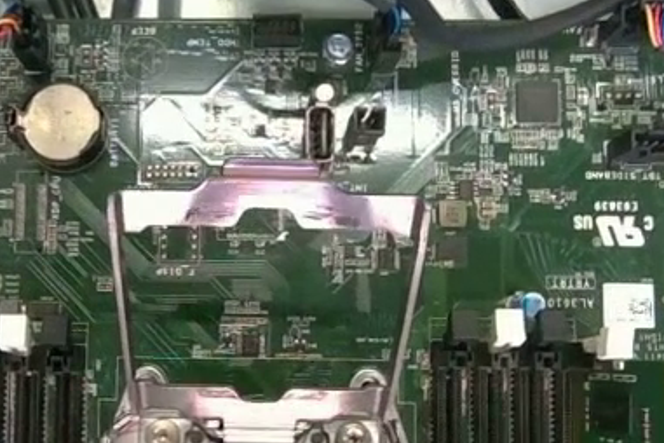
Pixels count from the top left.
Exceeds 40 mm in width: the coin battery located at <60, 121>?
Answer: No.
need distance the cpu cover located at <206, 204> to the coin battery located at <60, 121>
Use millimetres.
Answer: Approximately 64 mm.
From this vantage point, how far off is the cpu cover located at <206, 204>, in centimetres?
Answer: Approximately 13.1 cm.
